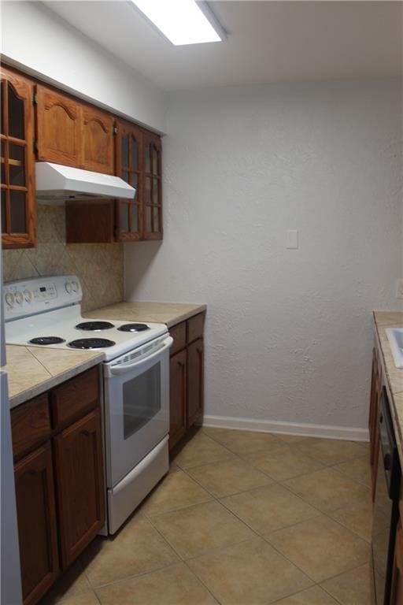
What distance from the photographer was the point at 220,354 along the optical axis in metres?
3.55

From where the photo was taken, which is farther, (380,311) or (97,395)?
(380,311)

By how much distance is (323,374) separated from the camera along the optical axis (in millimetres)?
3375

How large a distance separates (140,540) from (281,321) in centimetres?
167

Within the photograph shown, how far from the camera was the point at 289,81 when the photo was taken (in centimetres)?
317

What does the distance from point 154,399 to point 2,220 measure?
3.85 ft

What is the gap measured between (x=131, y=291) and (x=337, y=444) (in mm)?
1737

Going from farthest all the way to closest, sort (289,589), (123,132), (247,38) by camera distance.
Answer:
(123,132)
(247,38)
(289,589)

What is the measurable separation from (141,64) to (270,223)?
1232 millimetres

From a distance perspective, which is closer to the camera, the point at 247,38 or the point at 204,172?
the point at 247,38

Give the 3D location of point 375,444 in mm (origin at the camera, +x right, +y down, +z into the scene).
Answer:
(856, 701, 2520)

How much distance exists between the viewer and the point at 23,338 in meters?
2.39

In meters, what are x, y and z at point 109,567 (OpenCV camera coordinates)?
(-0.37, 1.08, 2.09)

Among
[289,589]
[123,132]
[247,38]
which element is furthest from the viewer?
[123,132]

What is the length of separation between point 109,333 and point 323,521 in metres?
1.37

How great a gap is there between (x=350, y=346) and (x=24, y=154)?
7.43 feet

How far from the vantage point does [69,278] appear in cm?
282

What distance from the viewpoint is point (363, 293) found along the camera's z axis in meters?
3.25

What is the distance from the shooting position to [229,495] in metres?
2.66

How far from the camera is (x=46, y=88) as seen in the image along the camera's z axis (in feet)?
7.11

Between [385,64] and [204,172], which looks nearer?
[385,64]

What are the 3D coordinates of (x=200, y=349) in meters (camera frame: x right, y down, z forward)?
(-0.01, 0.32, 3.46)

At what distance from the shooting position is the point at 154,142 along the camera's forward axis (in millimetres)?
3346
